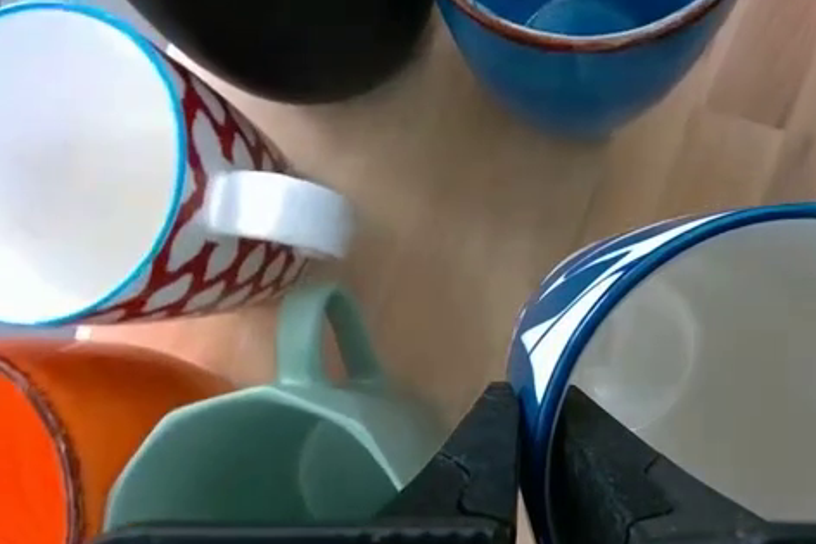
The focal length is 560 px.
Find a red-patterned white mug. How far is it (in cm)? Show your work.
Position in the image: (125, 213)
Endpoints: (141, 37), (141, 318)
Size in the image = 318 - 37 = 281 px
True size ≈ 7.2 cm
Depth = focal length * true size / size in the image = 560 * 7.2 / 281 = 14.3 cm
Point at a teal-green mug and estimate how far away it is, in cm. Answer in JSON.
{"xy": [294, 453], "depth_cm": 21.6}
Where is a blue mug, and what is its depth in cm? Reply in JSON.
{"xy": [578, 59], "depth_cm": 13.3}
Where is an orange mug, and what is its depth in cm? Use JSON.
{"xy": [47, 406], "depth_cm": 14.0}
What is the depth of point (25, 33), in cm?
14.1
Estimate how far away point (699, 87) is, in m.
0.266
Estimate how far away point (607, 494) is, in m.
0.065
